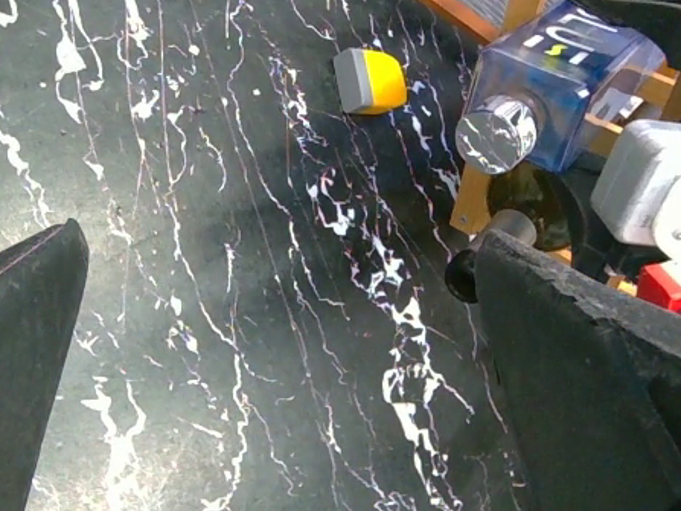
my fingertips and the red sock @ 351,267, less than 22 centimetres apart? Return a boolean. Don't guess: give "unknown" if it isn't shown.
unknown
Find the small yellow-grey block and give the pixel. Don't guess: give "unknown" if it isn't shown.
367,80
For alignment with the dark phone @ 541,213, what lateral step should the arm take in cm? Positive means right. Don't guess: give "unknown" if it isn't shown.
unknown
